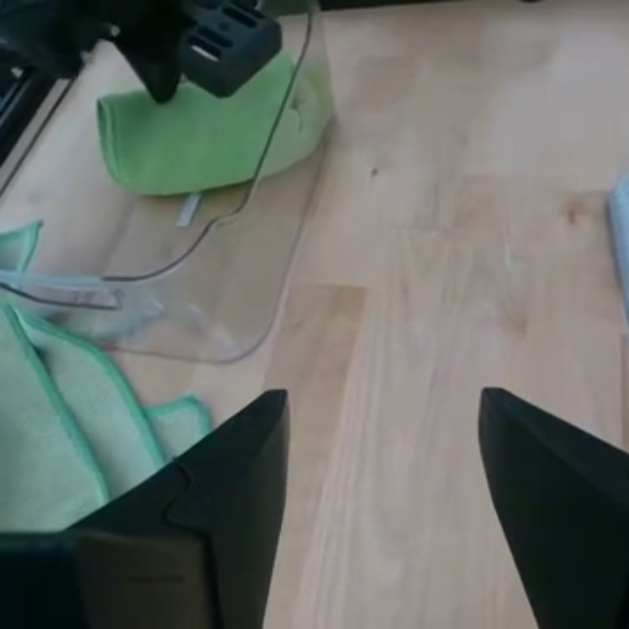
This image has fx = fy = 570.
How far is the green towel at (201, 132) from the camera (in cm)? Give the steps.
True span: about 16.5 cm
Edges: (103, 156), (331, 101)
Apparent span = sqrt((331 - 103)^2 + (156 - 101)^2) = 235 px
Distance from the camera = focal length * true span / apparent span = 570 * 16.5 / 235 = 40.0 cm
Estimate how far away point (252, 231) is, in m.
0.378
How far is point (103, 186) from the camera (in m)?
0.436
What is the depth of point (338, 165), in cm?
39.2
